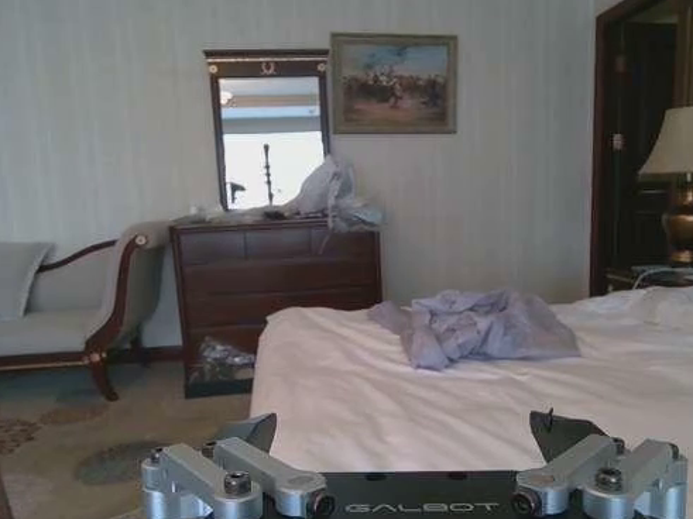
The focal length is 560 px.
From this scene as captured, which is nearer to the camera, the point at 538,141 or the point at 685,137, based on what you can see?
the point at 685,137

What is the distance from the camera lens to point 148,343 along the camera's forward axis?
11.756 ft

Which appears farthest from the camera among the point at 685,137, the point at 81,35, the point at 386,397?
the point at 81,35

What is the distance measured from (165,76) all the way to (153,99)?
155 millimetres

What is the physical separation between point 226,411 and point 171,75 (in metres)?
2.061

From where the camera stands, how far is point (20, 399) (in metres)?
2.950

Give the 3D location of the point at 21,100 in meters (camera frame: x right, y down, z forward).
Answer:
(-1.896, -0.925, 3.406)

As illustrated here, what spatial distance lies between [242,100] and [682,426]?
3.147 meters

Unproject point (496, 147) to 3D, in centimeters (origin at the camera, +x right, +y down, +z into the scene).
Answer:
(99.6, -74.1, 369.6)

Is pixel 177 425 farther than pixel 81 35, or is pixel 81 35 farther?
pixel 81 35

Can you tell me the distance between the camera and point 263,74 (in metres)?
3.465

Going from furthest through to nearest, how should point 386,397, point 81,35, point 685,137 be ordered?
point 81,35, point 685,137, point 386,397

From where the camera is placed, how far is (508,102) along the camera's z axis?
367.6 cm

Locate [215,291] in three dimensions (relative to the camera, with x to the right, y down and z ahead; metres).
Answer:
(-0.723, 0.180, 3.121)

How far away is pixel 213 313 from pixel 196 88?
1394mm

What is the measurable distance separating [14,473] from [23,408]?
0.794 metres

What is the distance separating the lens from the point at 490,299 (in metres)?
1.368

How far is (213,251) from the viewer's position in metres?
3.100

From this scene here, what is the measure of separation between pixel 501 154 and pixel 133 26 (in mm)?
2400

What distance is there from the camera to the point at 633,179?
3.555 metres

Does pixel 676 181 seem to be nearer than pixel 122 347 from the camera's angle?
Yes

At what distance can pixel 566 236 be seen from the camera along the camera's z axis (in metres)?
3.799

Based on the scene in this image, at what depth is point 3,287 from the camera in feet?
10.585
